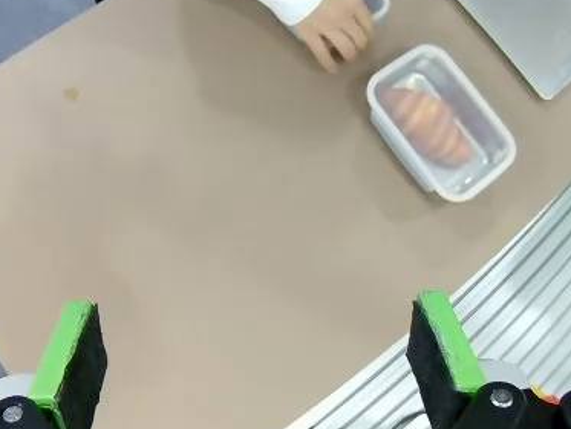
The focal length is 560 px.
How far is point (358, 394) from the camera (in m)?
0.735
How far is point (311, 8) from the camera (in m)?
0.620
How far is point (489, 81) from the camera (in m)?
0.749
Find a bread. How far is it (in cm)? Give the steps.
Pixel: (426, 118)
Opposite edges: (400, 88), (463, 164)
Apparent size = √((463 - 400)² + (164 - 88)²) = 99 px
True size ≈ 13.0 cm
Depth = focal length × true size / apparent size = 560 × 13.0 / 99 = 73.5 cm
